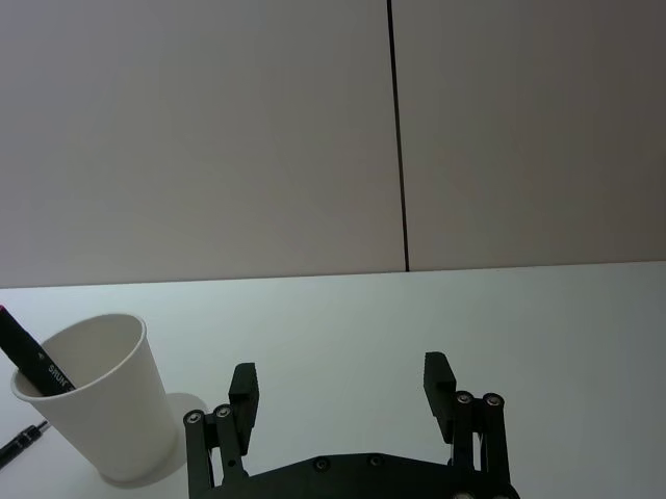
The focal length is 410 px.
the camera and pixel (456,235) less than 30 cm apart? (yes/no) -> No.
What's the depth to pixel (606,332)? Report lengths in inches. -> About 16.1 in.
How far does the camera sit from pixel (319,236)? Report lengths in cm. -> About 52.2 cm.
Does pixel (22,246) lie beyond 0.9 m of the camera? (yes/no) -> No.
